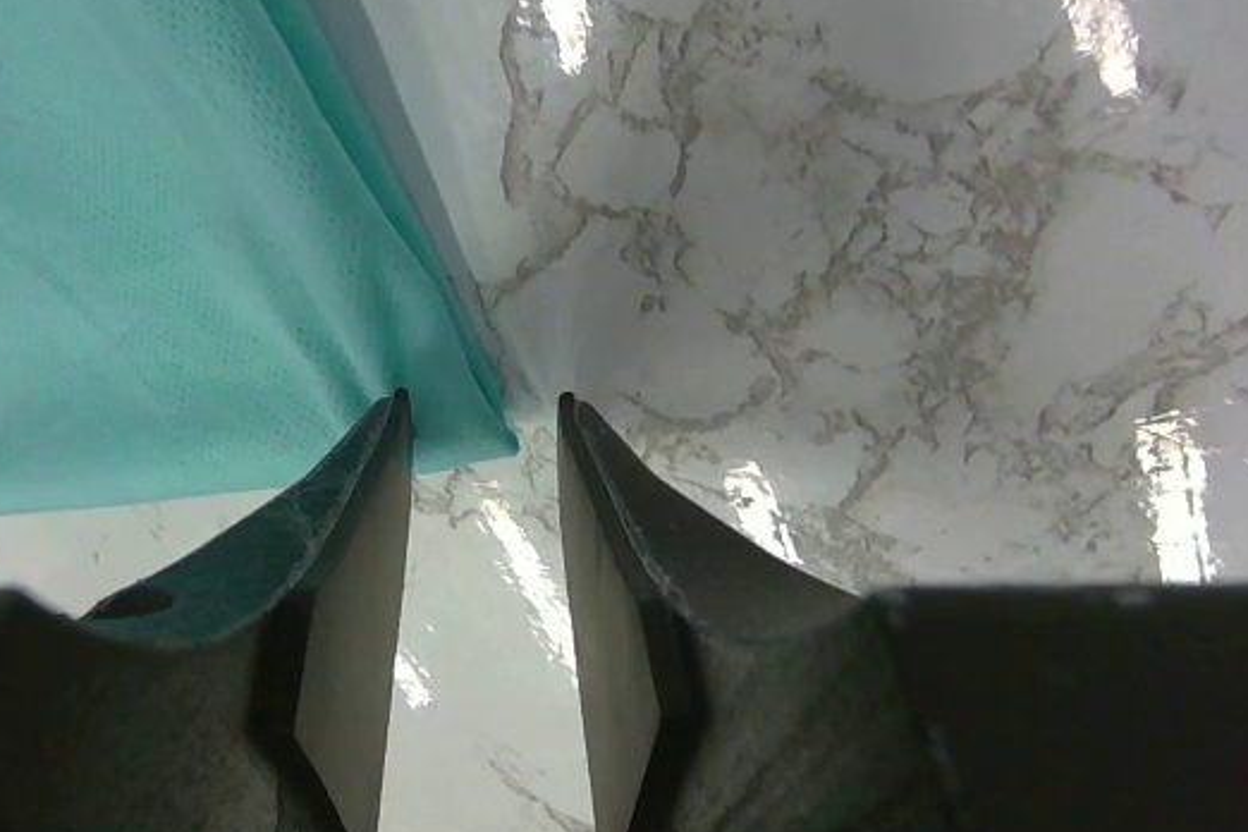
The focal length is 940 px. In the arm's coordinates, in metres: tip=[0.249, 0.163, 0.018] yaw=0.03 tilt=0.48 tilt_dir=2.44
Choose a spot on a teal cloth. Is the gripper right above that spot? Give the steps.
Teal cloth: at (80, 242)
Where the gripper would land: (490, 405)
Gap right in the image ≈ -0.072 m
Gap up in the image ≈ 0.020 m
Image right, in the arm's axes = (cos(yaw), sin(yaw)) = (cos(0.03), sin(0.03)) = (1.000, 0.030)
Image up, in the arm's axes = (-sin(yaw), cos(yaw)) = (-0.030, 1.000)
Move = gap right · image right + gap up · image up = -0.072 · (1.000, 0.030) + 0.020 · (-0.030, 1.000) = (-0.073, 0.018) m
New position = tip + move = (0.249, 0.163) + (-0.073, 0.018) = (0.176, 0.181) m
Length of the move = √((-0.073)² + 0.018²) = 0.075 m
Lined up (within 0.02 m)? 0.075 ≥ 0.02, so no
